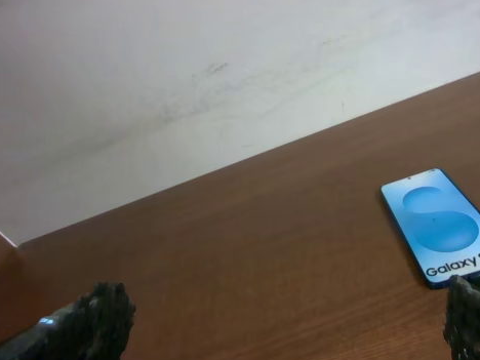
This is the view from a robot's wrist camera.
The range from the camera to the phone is 30cm.
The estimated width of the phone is 7cm.
